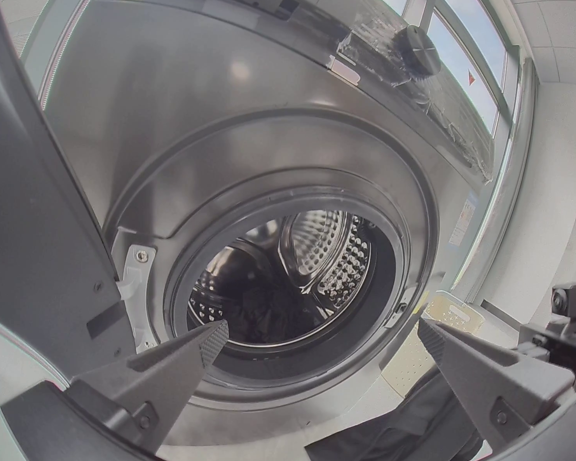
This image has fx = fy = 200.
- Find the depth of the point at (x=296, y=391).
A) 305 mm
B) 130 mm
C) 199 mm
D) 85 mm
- A)
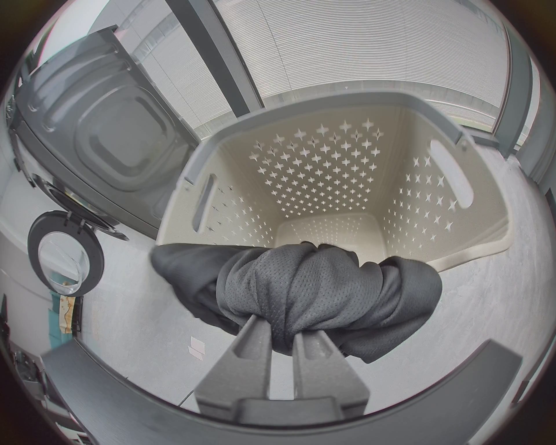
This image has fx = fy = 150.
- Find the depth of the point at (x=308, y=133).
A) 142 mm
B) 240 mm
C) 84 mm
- B)
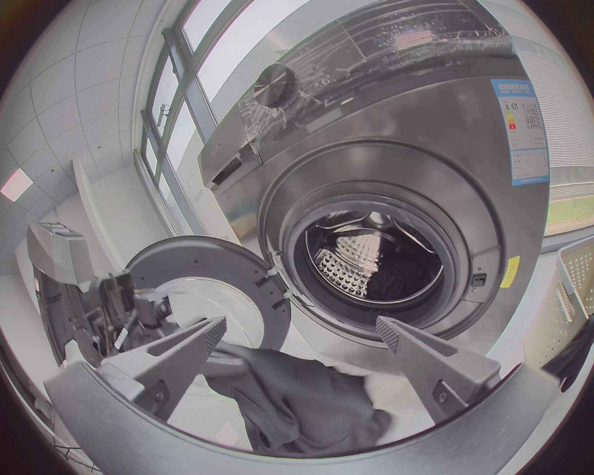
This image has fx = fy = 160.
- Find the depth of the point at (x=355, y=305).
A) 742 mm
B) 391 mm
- B)
